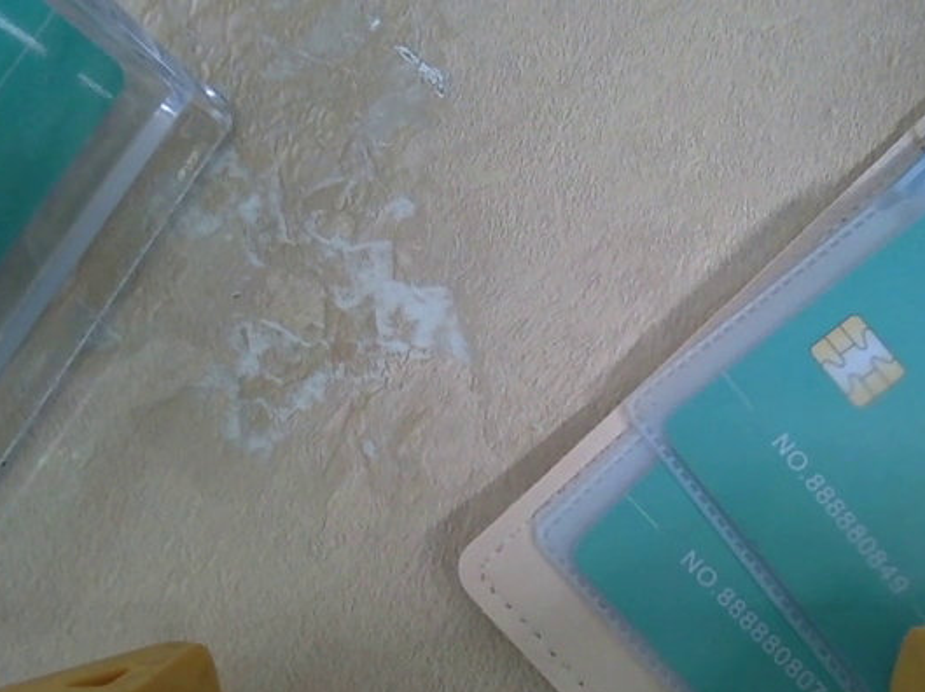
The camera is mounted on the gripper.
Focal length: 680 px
Drag the teal card near 653,560 horizontally toward the nearest side edge of the frame. Which of its sides is at the back, left or right?
Left
Which direction, right or left as seen in the image, should the teal-green card near 55,83 be nudged to get it farther from the teal card near 653,560?
Left
